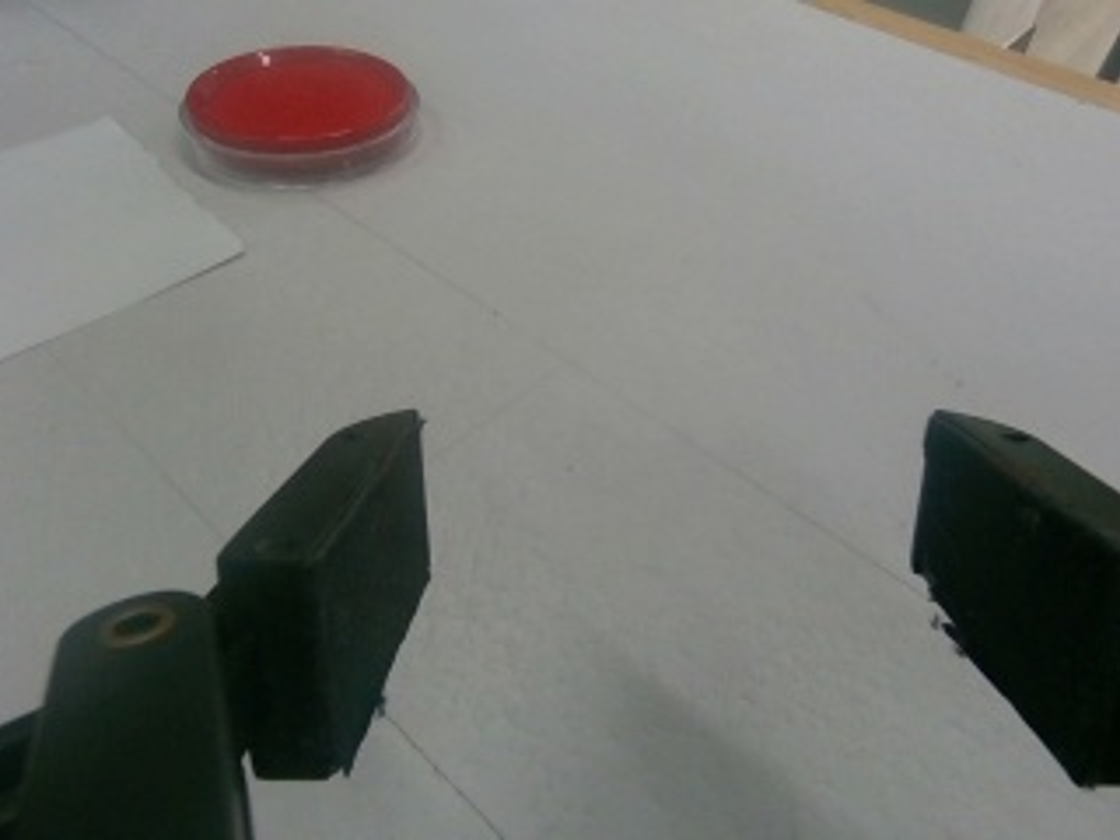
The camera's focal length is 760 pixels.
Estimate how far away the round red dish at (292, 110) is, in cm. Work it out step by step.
True span ≈ 7.5 cm
Opposite edges: (183, 110), (411, 110)
Span in pixels = 411 - 183 = 228 px
Distance from the camera = focal length * true span / span in pixels = 760 * 7.5 / 228 = 25.0 cm
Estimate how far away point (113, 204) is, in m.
0.238
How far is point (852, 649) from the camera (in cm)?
15.3
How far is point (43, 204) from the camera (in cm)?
23.5
